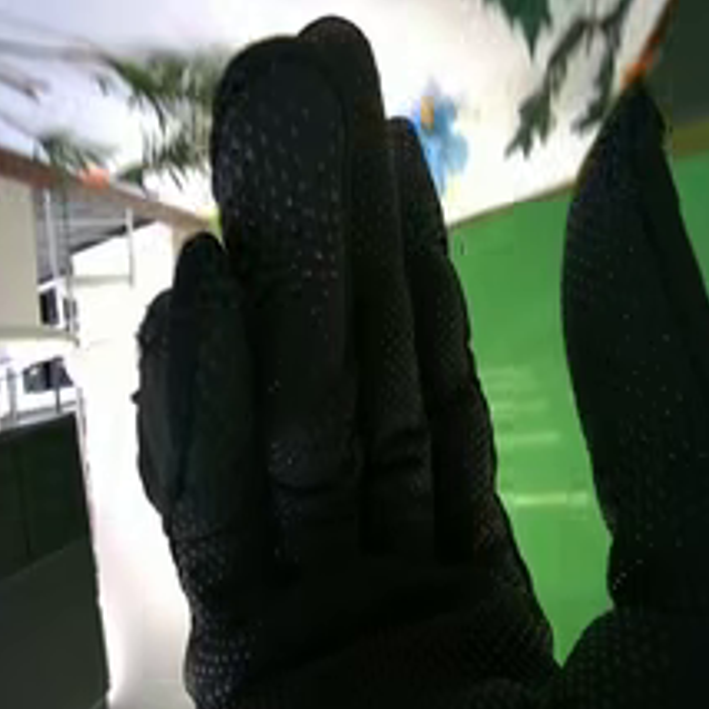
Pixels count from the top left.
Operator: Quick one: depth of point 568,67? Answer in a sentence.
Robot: The camera is 214 millimeters from point 568,67.
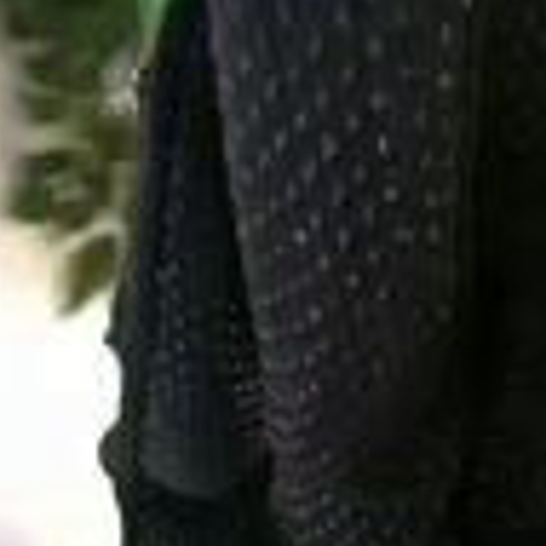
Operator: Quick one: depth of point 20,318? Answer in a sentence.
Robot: The camera is 2991 millimeters from point 20,318.
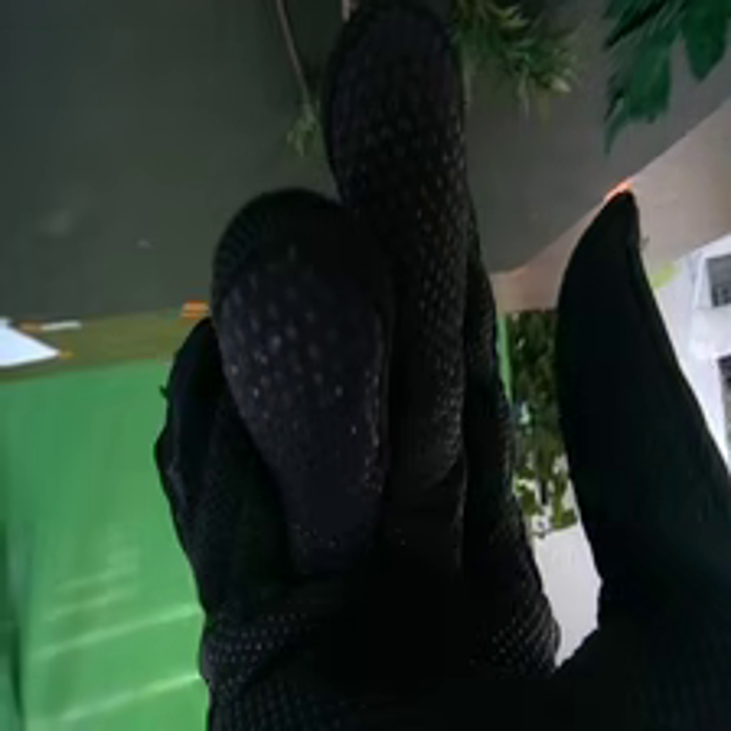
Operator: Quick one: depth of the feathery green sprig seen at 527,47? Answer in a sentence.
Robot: The camera is 144 millimeters from the feathery green sprig seen at 527,47.
